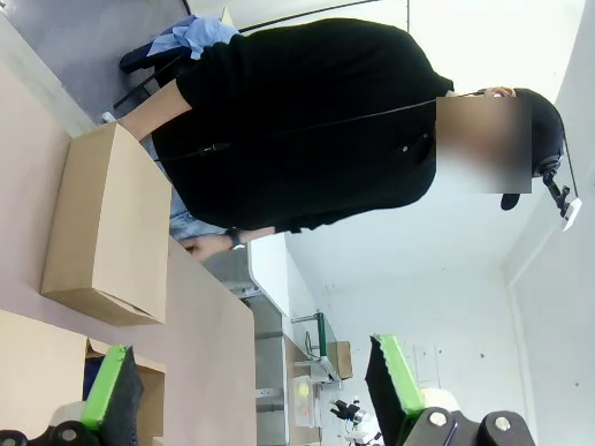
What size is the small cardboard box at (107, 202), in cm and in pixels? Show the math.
True size ≈ 27.4 cm
Edge pixels: (102, 320), (112, 123)
Size in the image = √((112 - 102)² + (320 - 123)²) = 197 px
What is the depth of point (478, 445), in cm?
8.8
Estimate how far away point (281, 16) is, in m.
2.835
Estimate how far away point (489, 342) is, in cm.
325.3
